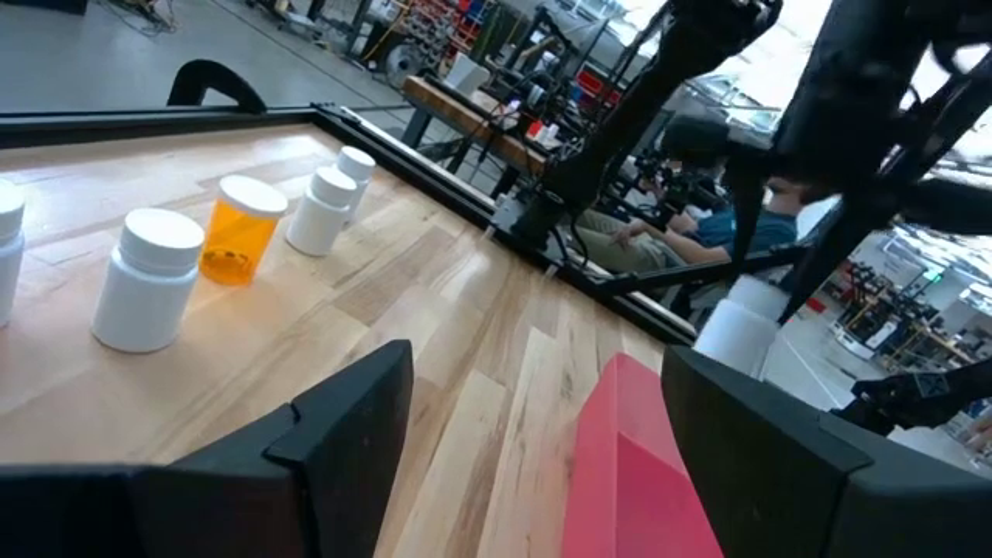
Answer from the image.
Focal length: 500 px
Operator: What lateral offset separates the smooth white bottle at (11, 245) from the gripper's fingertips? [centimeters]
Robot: 22.8 to the left
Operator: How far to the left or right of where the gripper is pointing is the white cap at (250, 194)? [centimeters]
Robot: 18.0 to the left
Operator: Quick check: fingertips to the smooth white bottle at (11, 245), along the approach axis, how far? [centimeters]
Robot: 11.6
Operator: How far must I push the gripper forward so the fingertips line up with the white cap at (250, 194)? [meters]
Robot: 0.241
